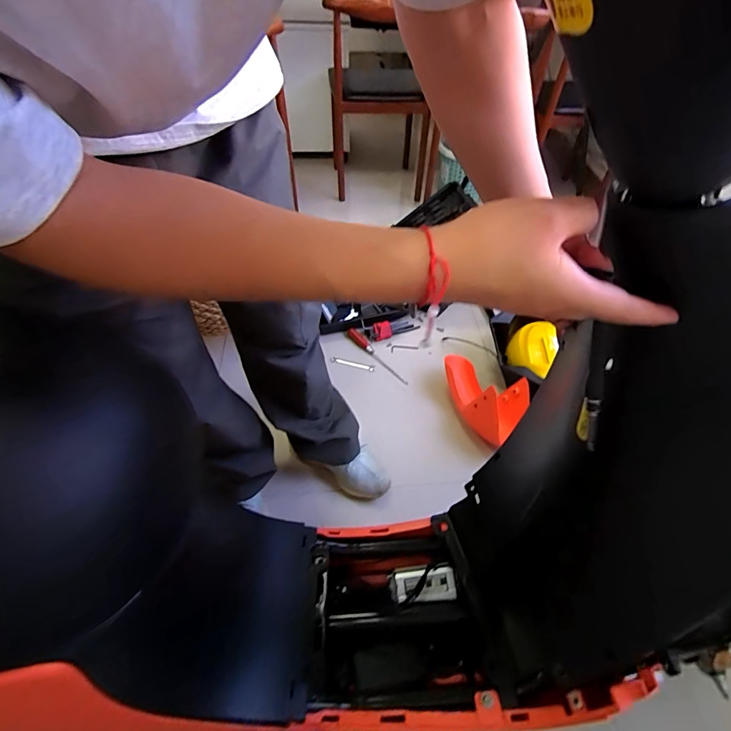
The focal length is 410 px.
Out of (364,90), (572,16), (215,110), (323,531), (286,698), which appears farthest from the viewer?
(364,90)

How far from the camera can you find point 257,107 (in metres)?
0.487

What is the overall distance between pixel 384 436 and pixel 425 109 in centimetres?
126.5

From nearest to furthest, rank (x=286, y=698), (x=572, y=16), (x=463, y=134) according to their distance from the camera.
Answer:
(x=572, y=16) → (x=463, y=134) → (x=286, y=698)

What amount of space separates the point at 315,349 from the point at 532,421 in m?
0.424

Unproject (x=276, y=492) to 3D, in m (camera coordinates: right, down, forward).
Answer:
(-0.205, 0.293, 0.970)

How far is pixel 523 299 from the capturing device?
23.6 cm

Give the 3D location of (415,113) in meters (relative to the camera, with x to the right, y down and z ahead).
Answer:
(0.203, -1.017, 1.638)

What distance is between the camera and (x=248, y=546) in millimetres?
585

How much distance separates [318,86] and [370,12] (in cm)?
45.0

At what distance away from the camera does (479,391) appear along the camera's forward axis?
1.116 m

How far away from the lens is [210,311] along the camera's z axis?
972 millimetres

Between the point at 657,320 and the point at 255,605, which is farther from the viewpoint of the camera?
the point at 255,605

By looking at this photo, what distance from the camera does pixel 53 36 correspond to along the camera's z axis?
0.188 m

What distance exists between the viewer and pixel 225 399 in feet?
2.688

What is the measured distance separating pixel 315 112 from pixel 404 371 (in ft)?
3.970

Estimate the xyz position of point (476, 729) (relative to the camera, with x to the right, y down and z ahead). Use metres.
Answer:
(0.137, 0.448, 0.515)

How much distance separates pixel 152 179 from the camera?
0.243 metres

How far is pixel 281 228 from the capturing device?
0.241 m

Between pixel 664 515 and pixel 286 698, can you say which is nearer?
pixel 664 515

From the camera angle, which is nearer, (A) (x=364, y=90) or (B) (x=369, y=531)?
(B) (x=369, y=531)

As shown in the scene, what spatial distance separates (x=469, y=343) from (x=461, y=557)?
0.726m

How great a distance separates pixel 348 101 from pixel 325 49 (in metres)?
0.308
